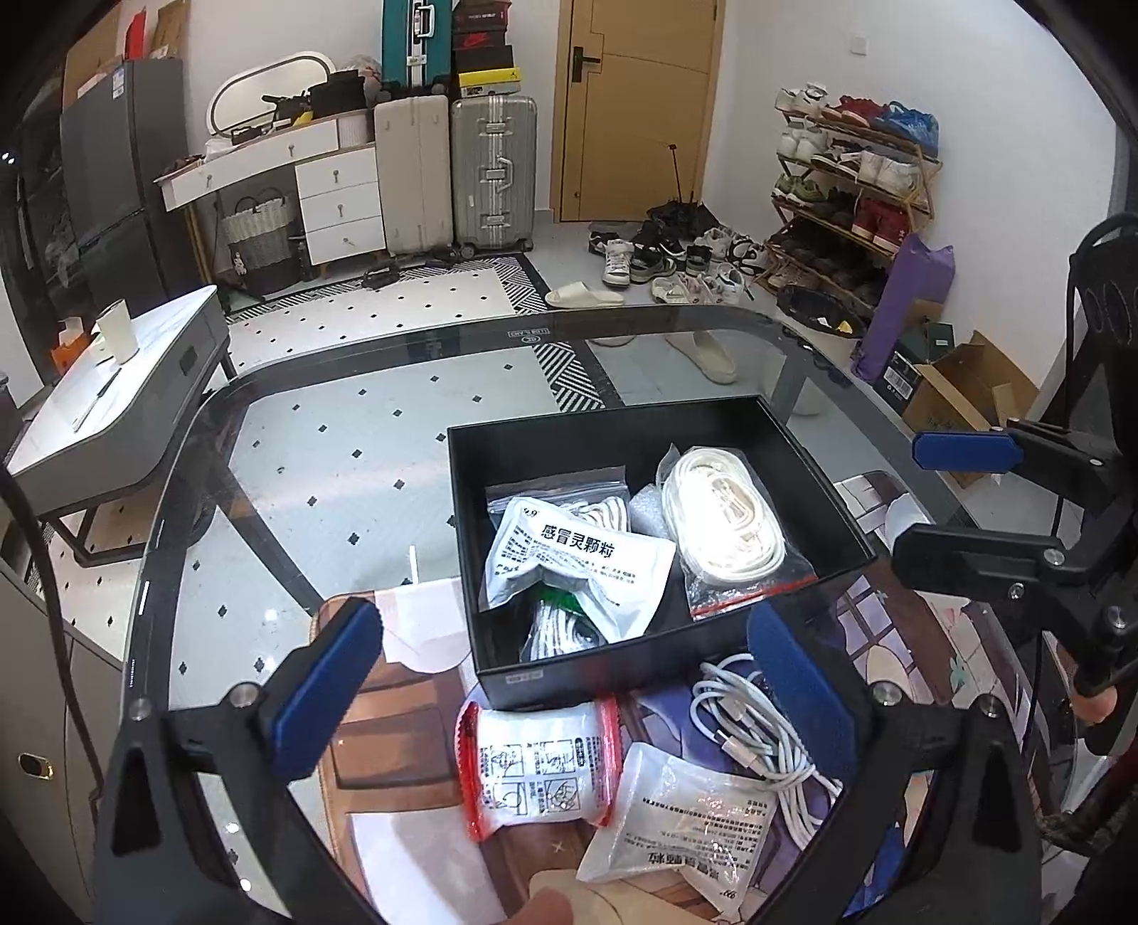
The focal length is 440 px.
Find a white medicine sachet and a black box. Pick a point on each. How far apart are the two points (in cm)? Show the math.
White medicine sachet: pixel (614, 573), depth ≈ 19.3 cm
Black box: pixel (634, 438), depth ≈ 23.2 cm
Offset in the image plane ≈ 6.5 cm
Depth offset = 23.2 − 19.3 = 3.9 cm
Total distance = √(offset in the image plane² + depth offset²) = √(6.5² + 3.9²) = 7.6 cm
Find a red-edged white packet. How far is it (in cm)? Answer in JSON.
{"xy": [551, 765], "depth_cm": 14.3}
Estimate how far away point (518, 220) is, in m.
1.62
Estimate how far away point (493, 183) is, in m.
1.45
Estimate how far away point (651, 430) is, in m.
0.23
